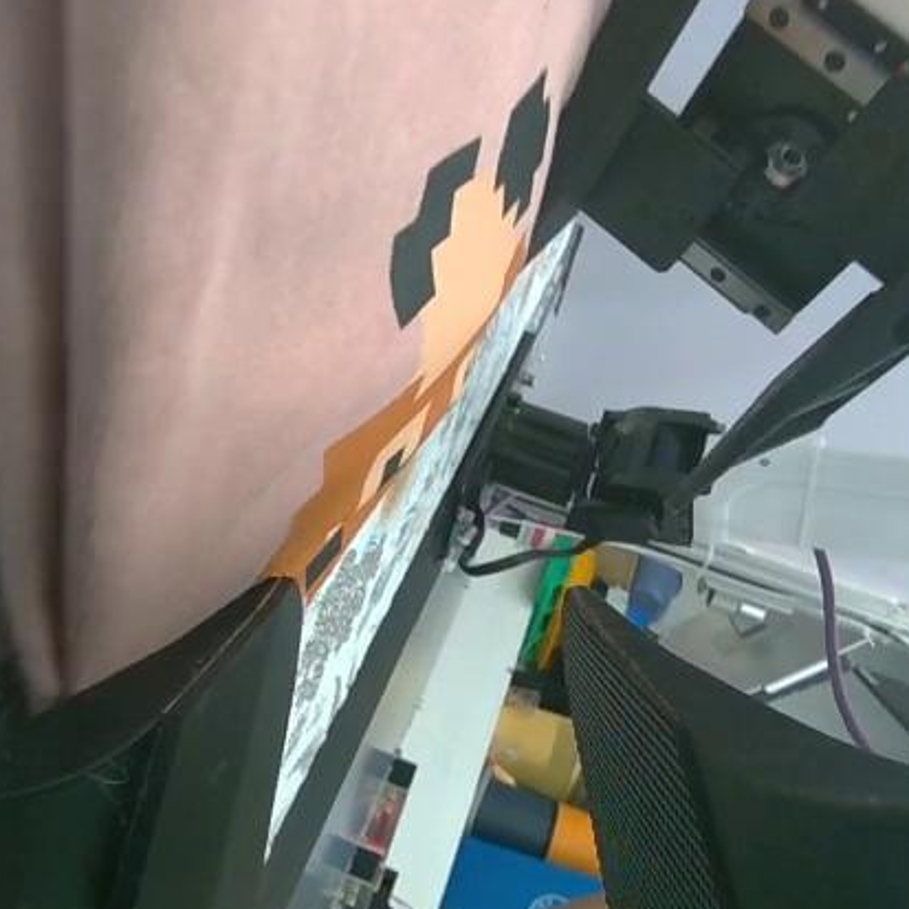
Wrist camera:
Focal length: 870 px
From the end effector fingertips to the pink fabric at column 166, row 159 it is 9.3 centimeters.
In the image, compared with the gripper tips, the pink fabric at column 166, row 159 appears higher.
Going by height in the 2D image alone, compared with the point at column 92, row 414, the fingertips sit lower.
